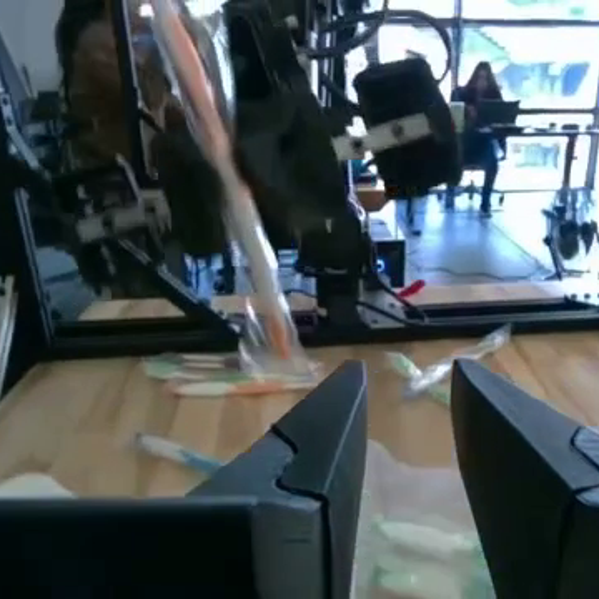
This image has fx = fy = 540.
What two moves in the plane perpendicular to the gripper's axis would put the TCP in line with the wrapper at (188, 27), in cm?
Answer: 9.1 cm to the left; 8.3 cm up
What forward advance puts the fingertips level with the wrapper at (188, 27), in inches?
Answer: 6.8 in
